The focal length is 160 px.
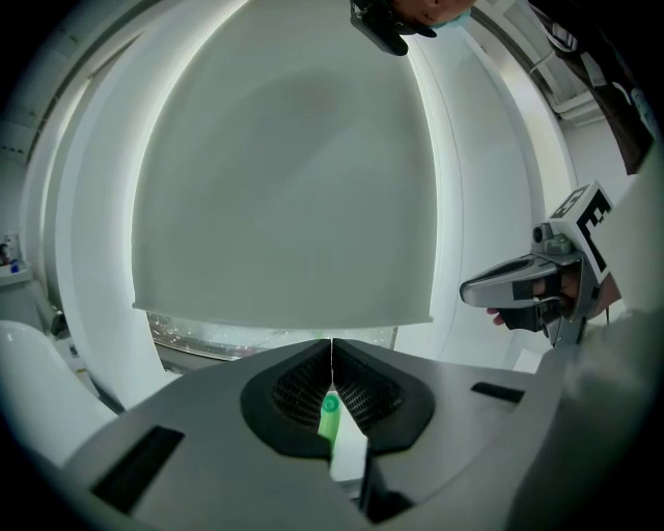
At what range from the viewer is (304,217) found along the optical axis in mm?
282

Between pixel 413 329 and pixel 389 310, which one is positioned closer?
pixel 389 310

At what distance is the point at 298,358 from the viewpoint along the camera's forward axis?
0.260 feet

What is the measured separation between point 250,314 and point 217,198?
243 millimetres

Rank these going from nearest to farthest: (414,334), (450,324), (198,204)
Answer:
(198,204)
(450,324)
(414,334)

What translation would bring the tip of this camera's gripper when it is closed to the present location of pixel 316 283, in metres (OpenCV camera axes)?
(-0.037, -0.019, 0.187)

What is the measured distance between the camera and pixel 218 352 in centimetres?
48.9

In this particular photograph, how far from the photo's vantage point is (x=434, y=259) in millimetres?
327

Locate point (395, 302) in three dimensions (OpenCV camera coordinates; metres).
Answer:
(0.138, 0.080, 0.322)

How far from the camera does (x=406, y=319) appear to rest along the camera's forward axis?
0.329 m

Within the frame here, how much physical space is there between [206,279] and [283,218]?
20.2cm

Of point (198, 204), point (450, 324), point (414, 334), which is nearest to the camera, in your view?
point (198, 204)

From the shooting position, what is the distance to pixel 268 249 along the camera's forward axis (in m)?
0.280

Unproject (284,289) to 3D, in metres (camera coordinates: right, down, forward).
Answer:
(-0.091, 0.047, 0.290)

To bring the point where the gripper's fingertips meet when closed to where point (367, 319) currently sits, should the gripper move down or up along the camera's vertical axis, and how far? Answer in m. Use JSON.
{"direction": "down", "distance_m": 0.062}

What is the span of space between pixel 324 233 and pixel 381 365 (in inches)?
9.78

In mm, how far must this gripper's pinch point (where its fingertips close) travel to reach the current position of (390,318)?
253

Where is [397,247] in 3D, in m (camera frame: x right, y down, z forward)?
(0.137, -0.038, 0.311)

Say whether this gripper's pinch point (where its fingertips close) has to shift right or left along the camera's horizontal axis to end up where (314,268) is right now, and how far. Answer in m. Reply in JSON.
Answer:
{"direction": "left", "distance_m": 0.041}

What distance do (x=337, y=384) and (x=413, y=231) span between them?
31.7cm

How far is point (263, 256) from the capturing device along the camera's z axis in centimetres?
28.0

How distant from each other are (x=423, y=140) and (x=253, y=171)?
40.2 centimetres

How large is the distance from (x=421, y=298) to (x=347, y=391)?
0.312 m

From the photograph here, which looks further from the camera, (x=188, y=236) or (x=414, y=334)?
(x=414, y=334)

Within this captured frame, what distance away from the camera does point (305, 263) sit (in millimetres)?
291

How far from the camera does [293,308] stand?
295 millimetres
